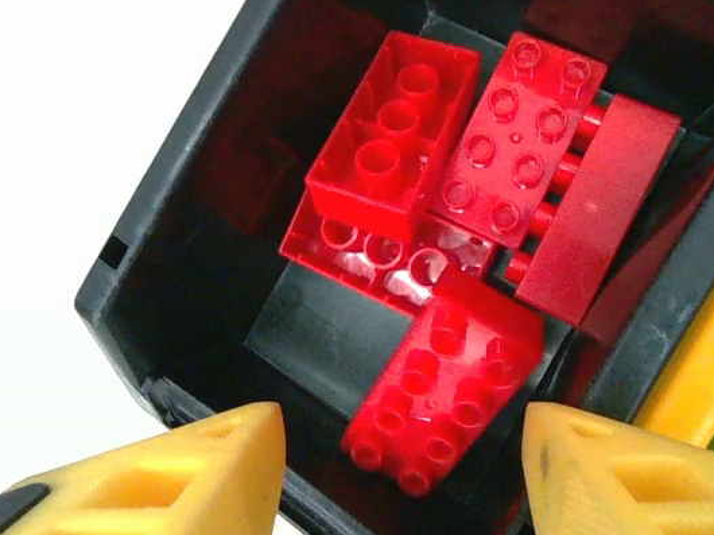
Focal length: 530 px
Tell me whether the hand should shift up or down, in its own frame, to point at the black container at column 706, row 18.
up
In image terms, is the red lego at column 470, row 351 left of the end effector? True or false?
false
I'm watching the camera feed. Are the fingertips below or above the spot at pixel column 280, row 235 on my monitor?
below
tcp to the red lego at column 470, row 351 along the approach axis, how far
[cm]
4.3
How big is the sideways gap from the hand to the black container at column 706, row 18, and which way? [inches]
2.6 to the right
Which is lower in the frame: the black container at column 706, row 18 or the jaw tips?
the jaw tips
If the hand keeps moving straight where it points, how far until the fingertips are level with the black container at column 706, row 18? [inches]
2.1
